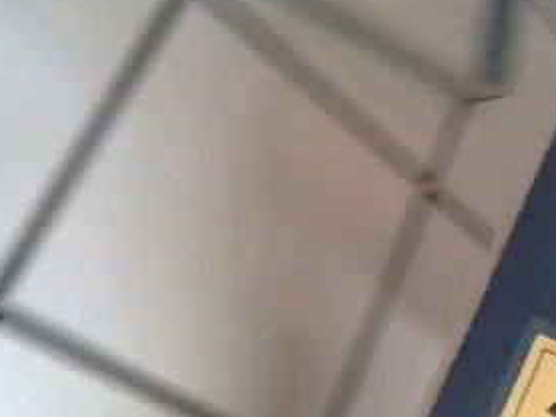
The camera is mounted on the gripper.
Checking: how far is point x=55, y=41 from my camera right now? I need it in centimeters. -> Approximately 20.1 centimeters.
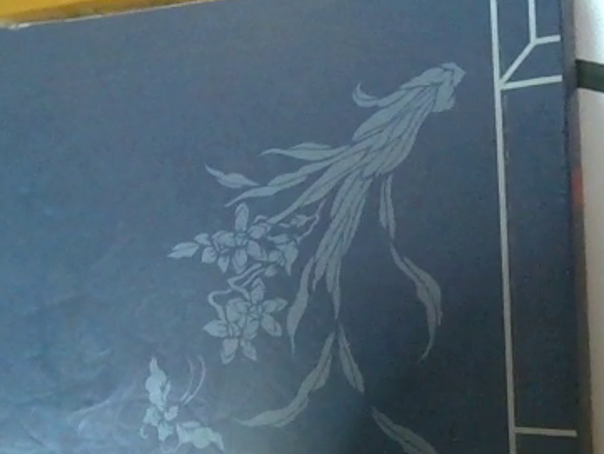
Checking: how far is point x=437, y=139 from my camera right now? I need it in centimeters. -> Approximately 9.4 centimeters.
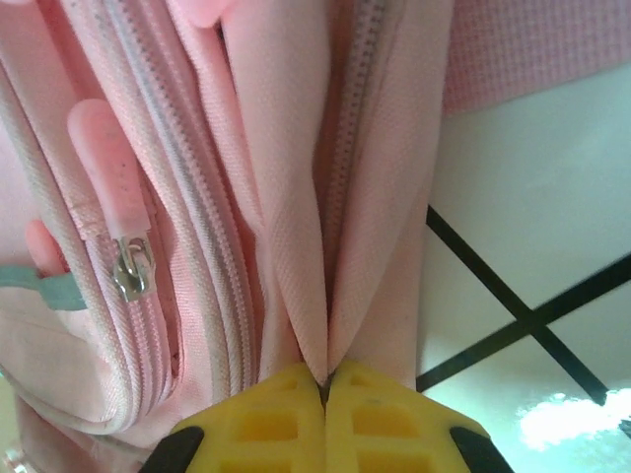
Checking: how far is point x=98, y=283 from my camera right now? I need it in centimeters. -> Approximately 10.8 centimeters.
